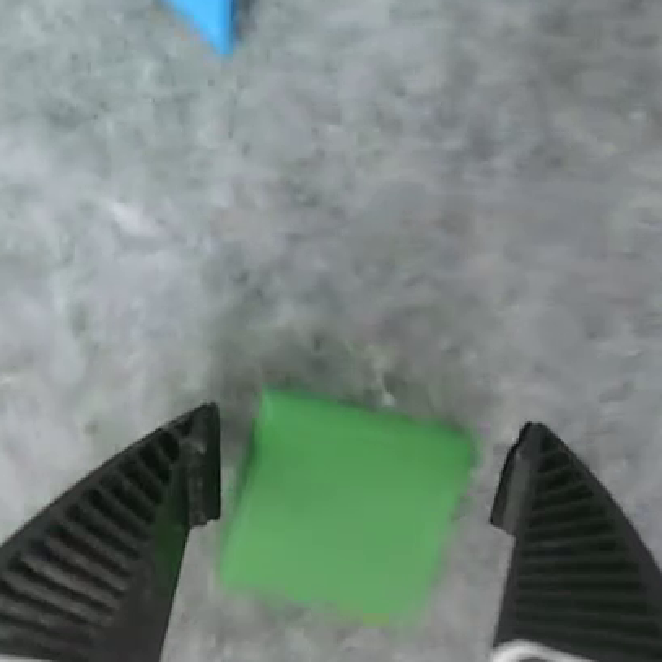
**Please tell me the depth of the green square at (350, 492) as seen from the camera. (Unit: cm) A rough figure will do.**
12 cm.

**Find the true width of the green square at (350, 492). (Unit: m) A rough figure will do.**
Somewhere near 0.03 m.

